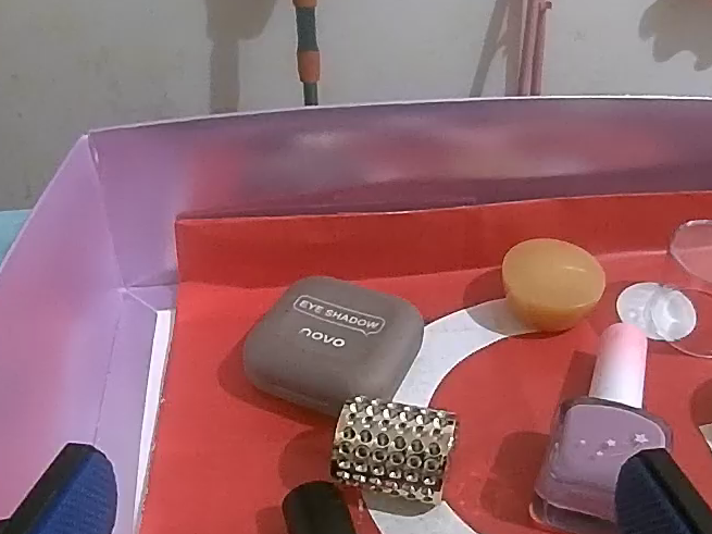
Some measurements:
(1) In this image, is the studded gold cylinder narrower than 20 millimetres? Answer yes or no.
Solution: No.
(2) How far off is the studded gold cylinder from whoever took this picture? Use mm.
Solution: 167 millimetres.
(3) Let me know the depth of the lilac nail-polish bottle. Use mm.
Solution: 169 millimetres.
